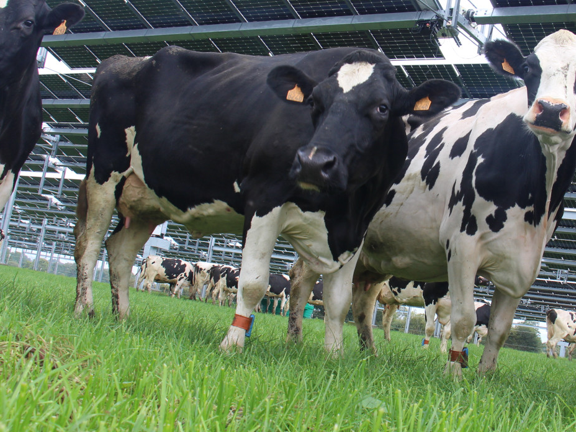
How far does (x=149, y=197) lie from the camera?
5.12 m

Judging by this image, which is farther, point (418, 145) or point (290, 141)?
point (418, 145)

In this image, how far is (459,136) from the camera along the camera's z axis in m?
5.15

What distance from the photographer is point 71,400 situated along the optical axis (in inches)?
58.8

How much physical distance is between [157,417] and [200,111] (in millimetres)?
3273

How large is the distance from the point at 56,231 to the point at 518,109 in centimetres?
3990

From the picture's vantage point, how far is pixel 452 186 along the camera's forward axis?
482cm

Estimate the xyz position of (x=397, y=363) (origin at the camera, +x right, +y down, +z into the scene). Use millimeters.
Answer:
(669, 900, 3984)

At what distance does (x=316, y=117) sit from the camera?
3831 mm

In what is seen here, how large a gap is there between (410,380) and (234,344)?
932 mm

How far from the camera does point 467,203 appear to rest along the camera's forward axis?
14.7 feet

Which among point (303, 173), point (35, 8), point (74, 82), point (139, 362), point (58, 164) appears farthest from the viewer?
point (58, 164)

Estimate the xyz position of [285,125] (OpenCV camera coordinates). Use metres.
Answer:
(-0.01, -0.55, 3.99)

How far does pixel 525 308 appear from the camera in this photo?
130 ft

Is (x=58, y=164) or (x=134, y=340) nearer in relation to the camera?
(x=134, y=340)

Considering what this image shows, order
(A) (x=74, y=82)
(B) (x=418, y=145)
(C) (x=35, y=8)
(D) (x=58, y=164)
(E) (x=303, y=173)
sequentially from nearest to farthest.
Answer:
(E) (x=303, y=173), (C) (x=35, y=8), (B) (x=418, y=145), (A) (x=74, y=82), (D) (x=58, y=164)

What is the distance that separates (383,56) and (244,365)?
2.23 meters

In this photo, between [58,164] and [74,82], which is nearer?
[74,82]

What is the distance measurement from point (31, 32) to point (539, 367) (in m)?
6.48

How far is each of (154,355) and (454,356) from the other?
2504mm

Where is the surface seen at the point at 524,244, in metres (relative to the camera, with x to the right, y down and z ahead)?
(1.57, 0.19, 4.29)

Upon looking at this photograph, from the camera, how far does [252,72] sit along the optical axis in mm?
4667

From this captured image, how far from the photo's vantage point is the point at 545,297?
113ft
